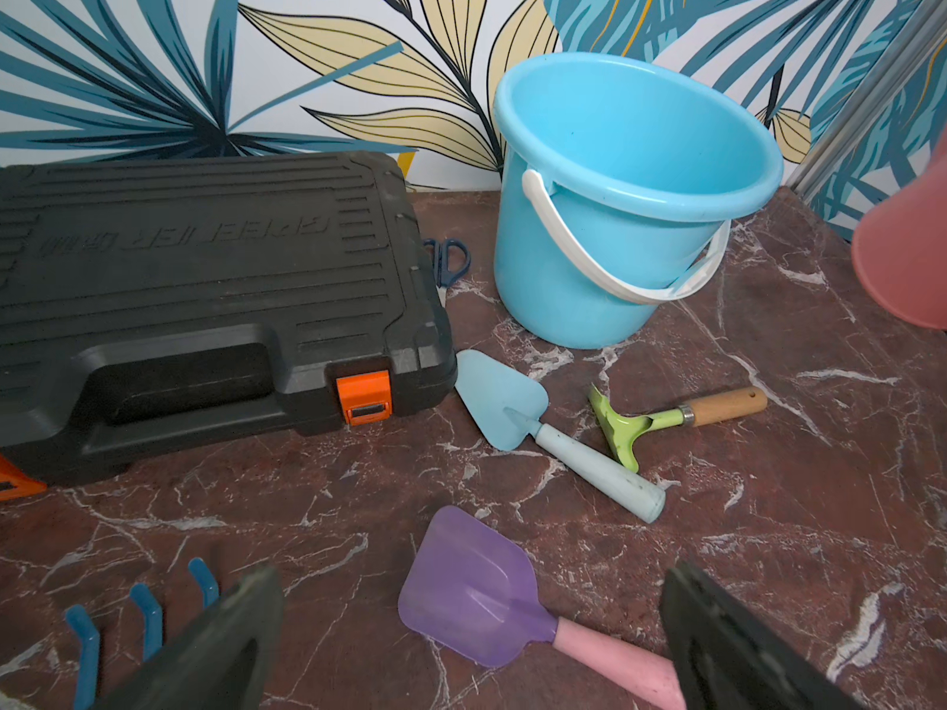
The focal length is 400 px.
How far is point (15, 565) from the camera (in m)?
0.251
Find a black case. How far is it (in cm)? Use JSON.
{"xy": [142, 309], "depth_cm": 27.7}
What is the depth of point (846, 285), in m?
0.523
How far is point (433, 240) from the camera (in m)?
0.461
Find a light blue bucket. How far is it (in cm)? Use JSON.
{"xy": [640, 158], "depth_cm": 40.0}
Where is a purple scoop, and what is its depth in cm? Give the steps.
Position in the image: (470, 600)
Opposite edges: (415, 559), (555, 630)
Size in pixels = sqrt((555 - 415)^2 + (630 - 559)^2) = 157 px
Real size: about 10.0 cm
Depth = focal length * real size / size in pixels = 400 * 10.0 / 157 = 25.5 cm
